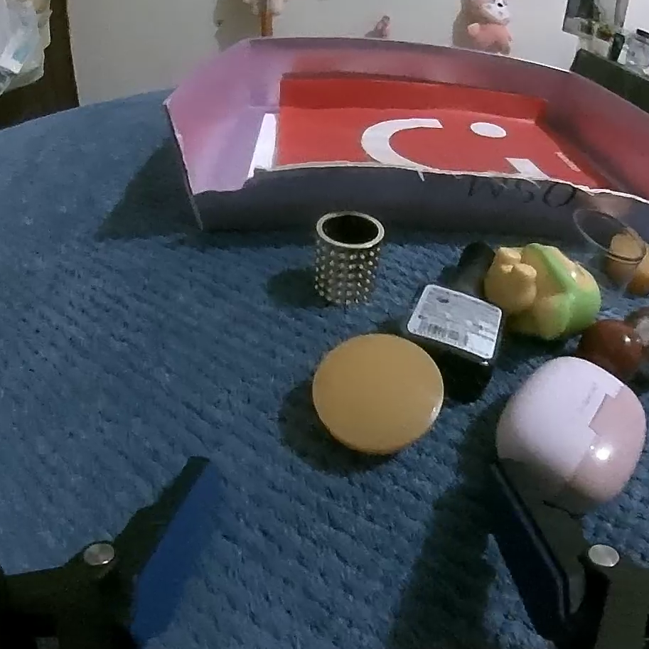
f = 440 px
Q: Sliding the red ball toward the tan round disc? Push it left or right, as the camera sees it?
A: Left
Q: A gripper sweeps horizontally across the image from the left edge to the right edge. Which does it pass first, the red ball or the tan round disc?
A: The tan round disc
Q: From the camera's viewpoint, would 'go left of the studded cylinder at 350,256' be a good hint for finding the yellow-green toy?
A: No
